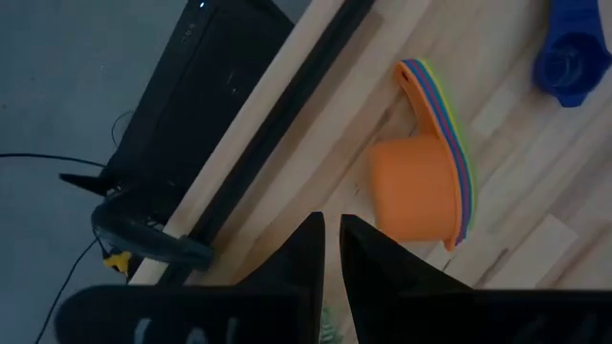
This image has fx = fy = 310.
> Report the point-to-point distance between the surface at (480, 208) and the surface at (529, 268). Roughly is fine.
3 inches.
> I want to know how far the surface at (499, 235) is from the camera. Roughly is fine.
12 inches.
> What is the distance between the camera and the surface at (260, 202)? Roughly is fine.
11 inches.
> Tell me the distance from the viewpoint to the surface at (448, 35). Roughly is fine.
10 inches.
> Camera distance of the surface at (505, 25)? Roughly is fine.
10 inches.
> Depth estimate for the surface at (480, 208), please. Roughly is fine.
11 inches.
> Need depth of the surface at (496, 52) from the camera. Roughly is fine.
10 inches.
